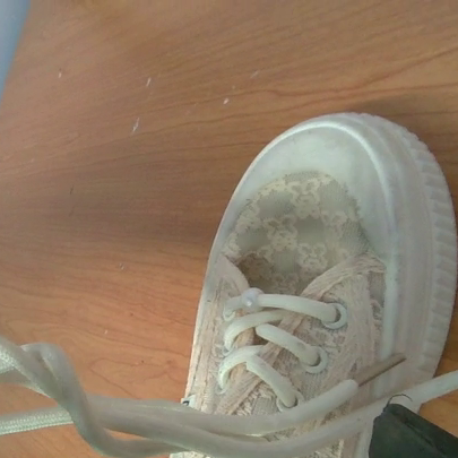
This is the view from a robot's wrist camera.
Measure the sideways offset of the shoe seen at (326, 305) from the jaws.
right 2.0 inches

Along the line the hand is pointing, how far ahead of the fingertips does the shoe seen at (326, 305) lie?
2.2 inches

